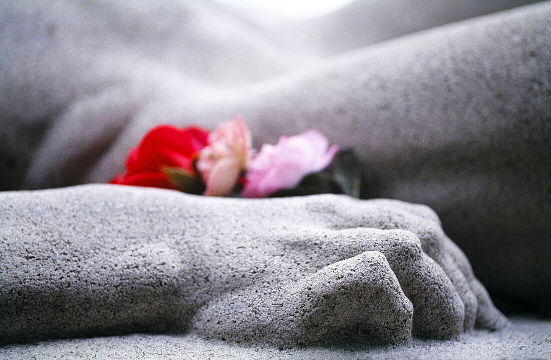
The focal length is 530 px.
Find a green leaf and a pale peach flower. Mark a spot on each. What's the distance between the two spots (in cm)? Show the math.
Green leaf: at (347, 172), depth ~ 32.8 cm
Pale peach flower: at (225, 157), depth ~ 30.1 cm
Difference across the image ~ 7.3 cm
Depth difference = 32.8 - 30.1 = 2.7 cm
Straight-line distance = sqrt(difference across the image**2 + depth difference**2) = sqrt(7.3**2 + 2.7**2) = 7.8 cm
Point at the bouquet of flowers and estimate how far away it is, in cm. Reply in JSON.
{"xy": [240, 162], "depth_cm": 30.9}
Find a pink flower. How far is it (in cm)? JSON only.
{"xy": [287, 162], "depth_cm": 29.2}
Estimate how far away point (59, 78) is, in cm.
42.0
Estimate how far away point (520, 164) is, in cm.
30.6
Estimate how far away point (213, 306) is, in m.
0.227
